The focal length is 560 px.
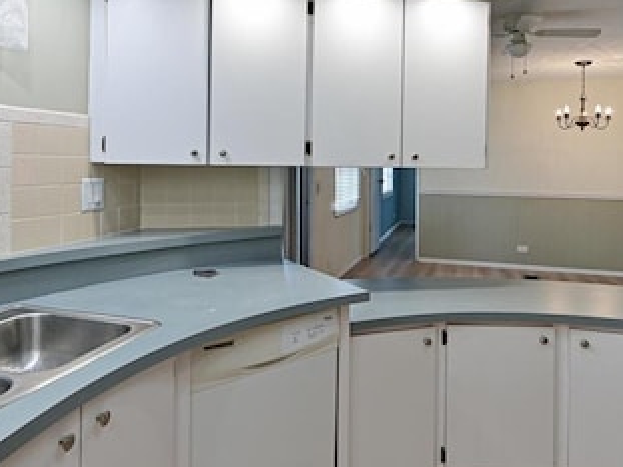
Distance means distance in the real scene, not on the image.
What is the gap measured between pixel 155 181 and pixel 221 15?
2.73 ft

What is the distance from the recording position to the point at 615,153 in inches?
265

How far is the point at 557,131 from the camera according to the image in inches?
270

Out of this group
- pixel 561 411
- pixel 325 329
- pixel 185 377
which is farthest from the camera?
pixel 561 411

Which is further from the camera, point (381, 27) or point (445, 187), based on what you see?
point (445, 187)

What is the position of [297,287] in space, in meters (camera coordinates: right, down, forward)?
(-0.06, 0.19, 2.15)

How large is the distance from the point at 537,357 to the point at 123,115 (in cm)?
196

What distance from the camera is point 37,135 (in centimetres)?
202

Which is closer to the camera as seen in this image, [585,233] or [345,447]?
[345,447]

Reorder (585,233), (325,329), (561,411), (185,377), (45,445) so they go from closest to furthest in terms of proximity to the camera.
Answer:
(45,445) < (185,377) < (325,329) < (561,411) < (585,233)

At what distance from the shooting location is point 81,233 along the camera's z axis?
2245mm

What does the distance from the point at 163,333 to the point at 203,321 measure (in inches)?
5.7

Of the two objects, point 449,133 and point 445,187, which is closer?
point 449,133

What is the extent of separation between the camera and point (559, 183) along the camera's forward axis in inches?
273

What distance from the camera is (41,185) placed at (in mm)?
2050

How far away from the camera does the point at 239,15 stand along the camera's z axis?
2246 mm

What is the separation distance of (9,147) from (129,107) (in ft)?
1.62

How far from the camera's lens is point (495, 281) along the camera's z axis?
9.30 ft

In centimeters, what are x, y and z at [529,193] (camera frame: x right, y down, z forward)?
(271, -53, 706)

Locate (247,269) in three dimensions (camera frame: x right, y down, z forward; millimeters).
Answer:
(-282, 145, 2472)

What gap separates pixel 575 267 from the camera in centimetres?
703

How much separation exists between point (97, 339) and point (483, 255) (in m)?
6.28

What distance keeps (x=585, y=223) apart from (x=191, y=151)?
601cm
